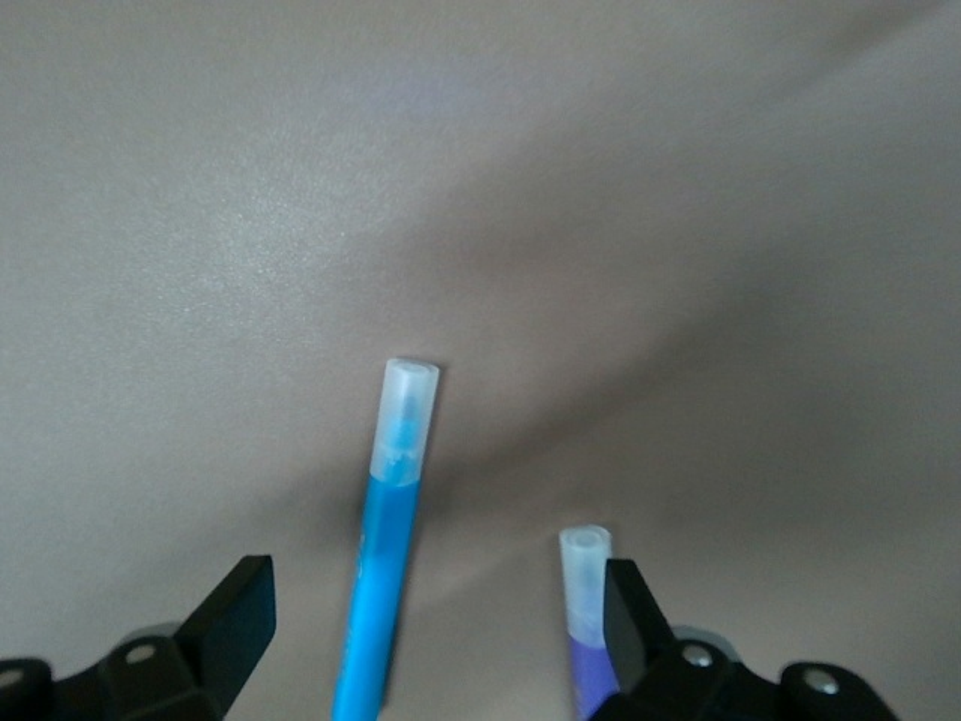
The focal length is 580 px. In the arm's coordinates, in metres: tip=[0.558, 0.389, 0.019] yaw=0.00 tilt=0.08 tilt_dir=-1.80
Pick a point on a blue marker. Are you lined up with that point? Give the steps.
Blue marker: at (409, 391)
Spot straight below the gripper: (451, 531)
Gap right in the image: about -0.011 m
Gap up in the image: about 0.050 m
Image right, in the arm's axes = (cos(yaw), sin(yaw)) = (cos(0.00), sin(0.00)) = (1.000, 0.000)
Image up, in the arm's axes = (-sin(yaw), cos(yaw)) = (0.000, 1.000)
Move = gap right * image right + gap up * image up = -0.011 * (1.000, 0.000) + 0.050 * (0.000, 1.000) = (-0.011, 0.050) m
New position = tip + move = (0.558, 0.389) + (-0.011, 0.050) = (0.547, 0.439) m
Length of the move = sqrt((-0.011)^2 + 0.050^2) = 0.051 m
Lined up (within 0.02 m)? 0.051 >= 0.02, so no
